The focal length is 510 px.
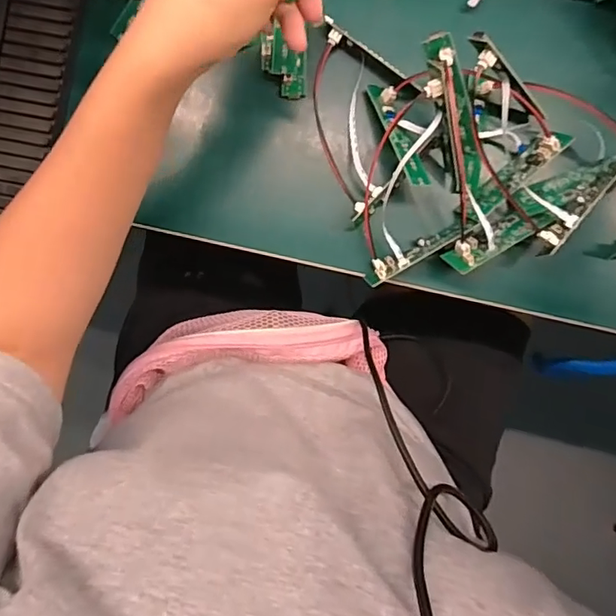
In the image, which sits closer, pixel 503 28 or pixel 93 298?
pixel 93 298

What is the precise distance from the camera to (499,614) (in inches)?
10.24

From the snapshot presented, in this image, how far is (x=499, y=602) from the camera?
0.868ft

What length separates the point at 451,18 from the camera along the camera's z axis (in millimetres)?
359

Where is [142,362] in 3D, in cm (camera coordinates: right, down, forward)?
(-14.0, 4.5, 42.2)

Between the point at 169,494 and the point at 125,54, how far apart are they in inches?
8.37

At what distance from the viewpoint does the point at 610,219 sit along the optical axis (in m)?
0.374

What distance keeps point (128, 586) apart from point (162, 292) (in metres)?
0.366

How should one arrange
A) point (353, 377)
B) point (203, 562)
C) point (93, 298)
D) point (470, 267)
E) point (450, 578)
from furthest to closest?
point (353, 377) → point (470, 267) → point (93, 298) → point (450, 578) → point (203, 562)

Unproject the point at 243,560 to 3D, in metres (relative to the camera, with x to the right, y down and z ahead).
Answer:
(-0.031, 0.114, 0.246)

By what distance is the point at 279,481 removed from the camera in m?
0.271

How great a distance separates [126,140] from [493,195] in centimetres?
24.0

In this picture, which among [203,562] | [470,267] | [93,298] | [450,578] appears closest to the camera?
[203,562]

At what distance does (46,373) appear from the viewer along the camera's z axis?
295 mm

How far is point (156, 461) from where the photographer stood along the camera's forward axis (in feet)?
0.875

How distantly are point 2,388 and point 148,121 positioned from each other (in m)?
0.160

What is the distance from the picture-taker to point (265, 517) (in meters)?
0.264

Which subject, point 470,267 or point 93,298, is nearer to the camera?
point 93,298

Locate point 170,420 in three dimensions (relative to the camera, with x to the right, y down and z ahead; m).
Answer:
(-0.088, 0.069, 0.323)

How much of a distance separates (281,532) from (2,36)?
36.0 cm

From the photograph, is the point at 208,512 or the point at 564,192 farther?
the point at 564,192

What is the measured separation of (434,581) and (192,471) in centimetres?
12.3

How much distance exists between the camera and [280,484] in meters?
0.271
